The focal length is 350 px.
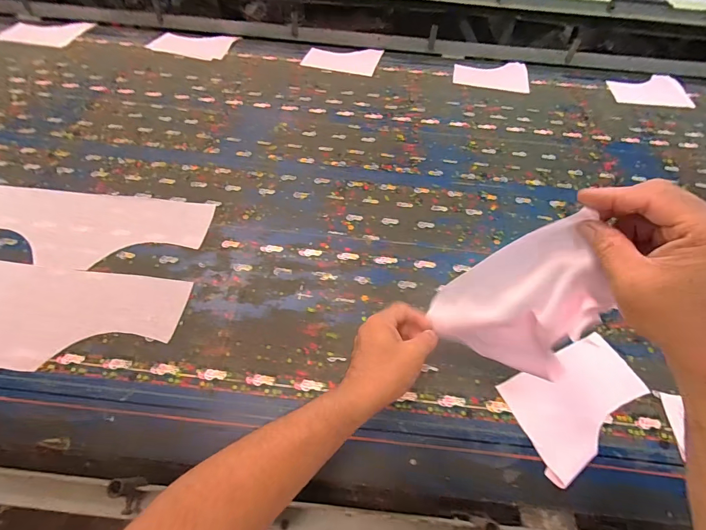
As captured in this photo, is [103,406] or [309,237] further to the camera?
[309,237]

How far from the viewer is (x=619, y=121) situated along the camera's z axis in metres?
0.995

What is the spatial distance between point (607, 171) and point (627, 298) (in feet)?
2.614

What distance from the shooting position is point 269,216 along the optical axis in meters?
0.752

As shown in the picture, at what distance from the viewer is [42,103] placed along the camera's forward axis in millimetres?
977

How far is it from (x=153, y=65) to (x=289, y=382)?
1121 mm

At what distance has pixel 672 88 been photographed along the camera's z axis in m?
1.104

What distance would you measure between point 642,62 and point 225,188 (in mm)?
1422

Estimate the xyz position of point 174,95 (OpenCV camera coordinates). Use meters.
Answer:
(-0.513, -0.490, 1.009)

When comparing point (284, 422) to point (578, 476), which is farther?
point (578, 476)

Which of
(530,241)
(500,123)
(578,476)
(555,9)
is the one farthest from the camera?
(555,9)

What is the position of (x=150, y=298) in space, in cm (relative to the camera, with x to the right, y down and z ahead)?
(-36.4, 6.0, 62.9)

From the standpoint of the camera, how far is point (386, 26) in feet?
5.438

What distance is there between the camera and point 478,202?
2.598ft

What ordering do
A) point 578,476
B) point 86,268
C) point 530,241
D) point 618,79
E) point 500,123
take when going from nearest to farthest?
1. point 530,241
2. point 578,476
3. point 86,268
4. point 500,123
5. point 618,79

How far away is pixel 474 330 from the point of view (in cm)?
40.6

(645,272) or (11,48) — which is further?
(11,48)

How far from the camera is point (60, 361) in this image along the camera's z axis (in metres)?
0.564

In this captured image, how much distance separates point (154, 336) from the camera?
1.934 ft

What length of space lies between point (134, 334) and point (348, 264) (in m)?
0.393

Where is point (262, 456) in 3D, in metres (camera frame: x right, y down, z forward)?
(-0.083, 0.176, 0.321)

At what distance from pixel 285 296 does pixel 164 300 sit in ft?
0.699

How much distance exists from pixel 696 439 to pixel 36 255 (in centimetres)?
96.9
